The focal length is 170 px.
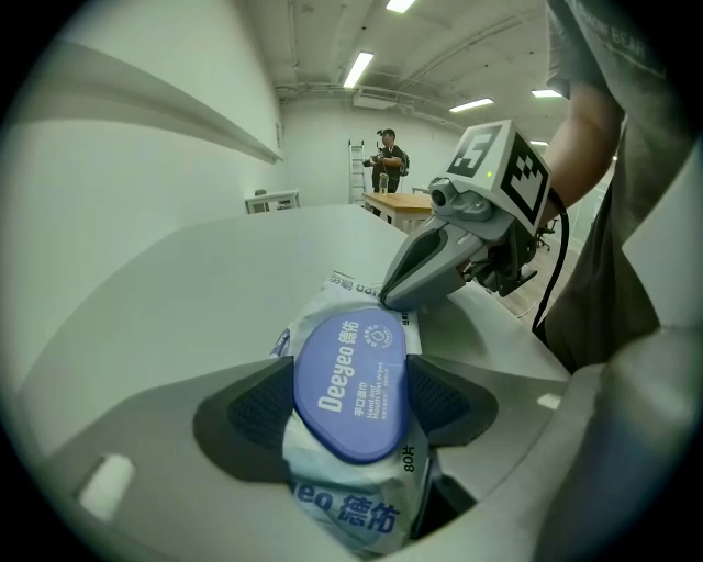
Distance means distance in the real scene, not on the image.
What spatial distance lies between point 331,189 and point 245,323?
453.3cm

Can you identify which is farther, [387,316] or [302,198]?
[302,198]

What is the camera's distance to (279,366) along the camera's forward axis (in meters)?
0.072

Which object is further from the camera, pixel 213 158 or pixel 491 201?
pixel 213 158

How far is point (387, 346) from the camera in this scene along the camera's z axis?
0.375 ft

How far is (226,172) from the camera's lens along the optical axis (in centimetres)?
115.3

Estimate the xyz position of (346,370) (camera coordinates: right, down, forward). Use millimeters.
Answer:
(-2, 60, 96)

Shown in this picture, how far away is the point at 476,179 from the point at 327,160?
462.9 centimetres

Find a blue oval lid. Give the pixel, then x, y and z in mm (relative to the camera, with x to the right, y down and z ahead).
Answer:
(348, 384), at (-1, 65, 89)

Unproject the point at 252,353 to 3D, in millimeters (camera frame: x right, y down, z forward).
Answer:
(-91, 73, 132)

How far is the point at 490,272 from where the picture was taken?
0.129 m

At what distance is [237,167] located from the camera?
1.373 metres

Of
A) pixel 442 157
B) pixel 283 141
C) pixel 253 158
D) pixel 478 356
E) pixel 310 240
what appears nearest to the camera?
pixel 478 356

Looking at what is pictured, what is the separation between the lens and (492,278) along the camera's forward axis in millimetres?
129

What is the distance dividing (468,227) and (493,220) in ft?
0.069

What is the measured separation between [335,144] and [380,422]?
191.25 inches

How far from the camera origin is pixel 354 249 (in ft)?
1.057

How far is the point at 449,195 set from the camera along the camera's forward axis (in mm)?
130

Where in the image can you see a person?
(387,160)
